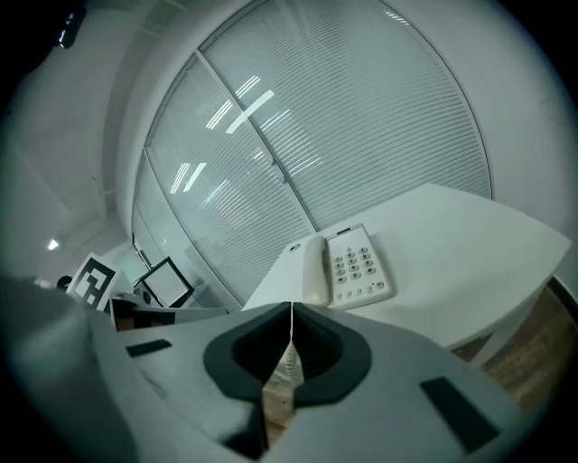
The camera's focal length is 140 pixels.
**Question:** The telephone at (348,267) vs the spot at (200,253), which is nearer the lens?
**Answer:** Depth-wise, of the telephone at (348,267) and the spot at (200,253), the nearer is the telephone at (348,267).

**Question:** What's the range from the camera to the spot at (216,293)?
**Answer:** The distance between the lens and the spot at (216,293) is 1410 millimeters.

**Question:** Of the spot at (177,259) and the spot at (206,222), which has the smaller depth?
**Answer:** Of the two, the spot at (177,259) and the spot at (206,222), the one nearest the camera is the spot at (206,222).

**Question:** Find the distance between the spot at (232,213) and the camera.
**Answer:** The depth of the spot at (232,213) is 866 millimeters.

